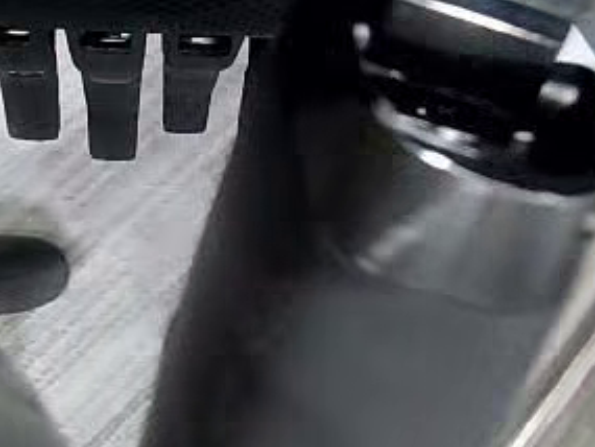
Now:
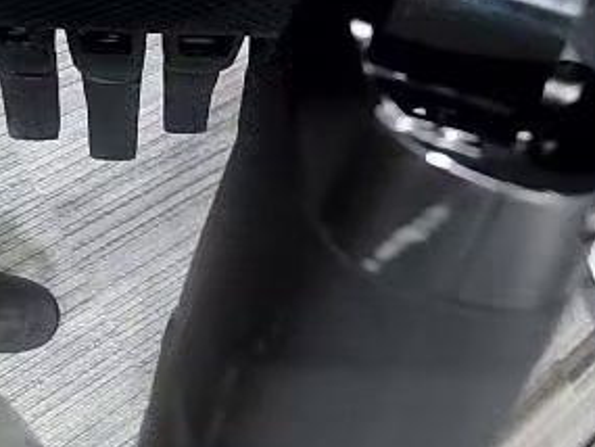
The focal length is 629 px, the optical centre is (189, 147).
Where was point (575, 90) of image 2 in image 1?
on the gripper
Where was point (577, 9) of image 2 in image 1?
on the gripper
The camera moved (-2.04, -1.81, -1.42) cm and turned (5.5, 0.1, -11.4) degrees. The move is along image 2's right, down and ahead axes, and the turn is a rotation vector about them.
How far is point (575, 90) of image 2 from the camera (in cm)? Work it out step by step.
Match in image 1: it moves with the camera, so can't triangulate
Estimated depth ≈ 7.1 cm
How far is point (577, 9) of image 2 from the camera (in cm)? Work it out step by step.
Match in image 1: it moves with the camera, so can't triangulate
Estimated depth ≈ 6.6 cm
